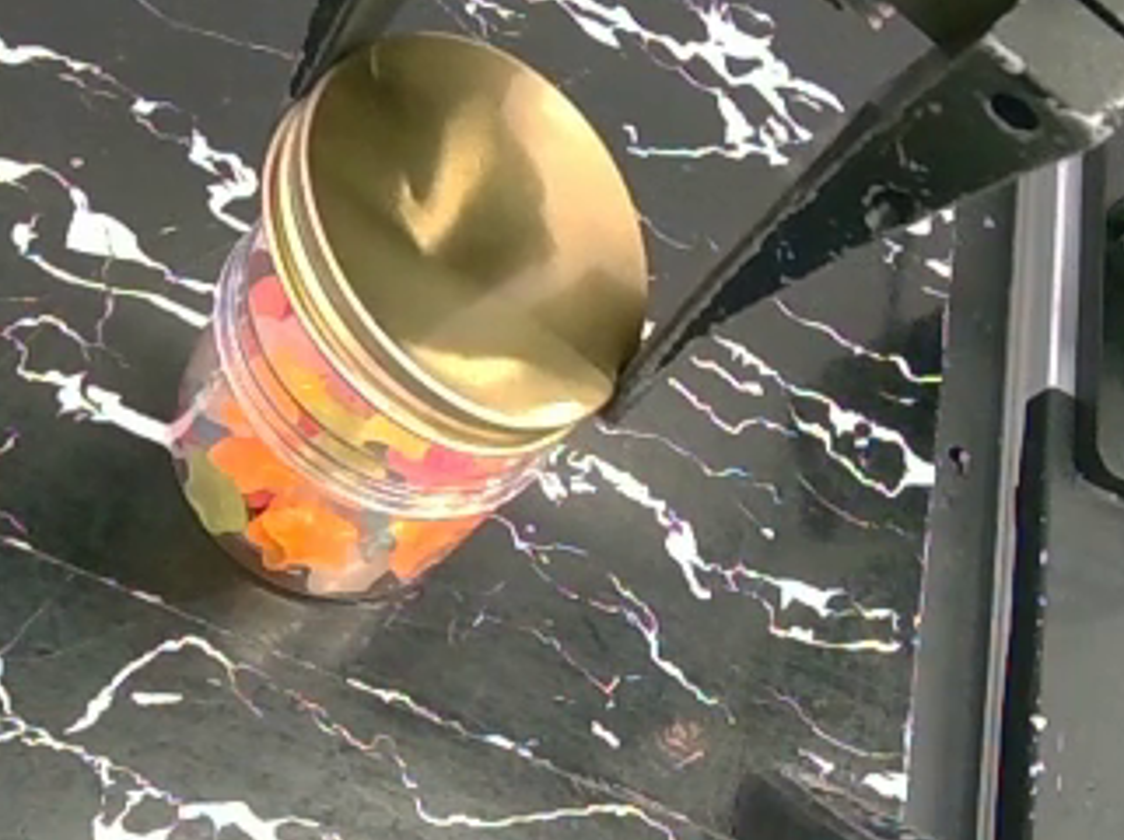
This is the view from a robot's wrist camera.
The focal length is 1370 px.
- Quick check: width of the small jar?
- Close to 7.9 centimeters.
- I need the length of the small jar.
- It measures roughly 12.4 centimeters.
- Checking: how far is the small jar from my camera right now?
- Depth: 25.0 centimeters.
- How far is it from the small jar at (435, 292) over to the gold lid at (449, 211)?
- I'd say 1.7 centimeters.
